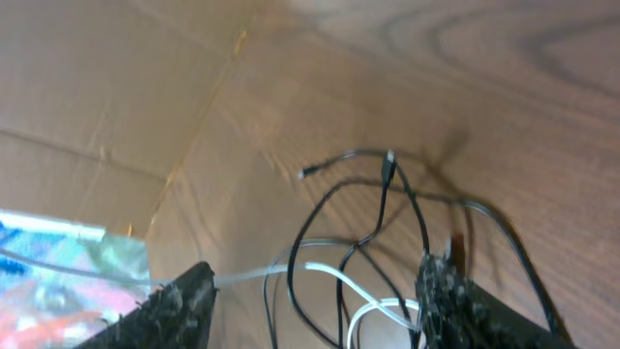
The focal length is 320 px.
Distance of the surface at (116, 250) from the lens?

928 millimetres.

Distance of the surface at (20, 242) from the lens?

796 millimetres.

Distance of the surface at (524, 41) from the lens?

277 millimetres.

Distance of the surface at (203, 307) from the lens?

84 millimetres.

Distance of the surface at (384, 80) from the lens?

392 millimetres.

Distance of the surface at (502, 310) from the lens?

66 millimetres.

need distance the surface at (507, 148) to the surface at (524, 41)

102 millimetres.

What's the straight distance from the surface at (502, 310) over to the surface at (384, 80)?

360 millimetres.

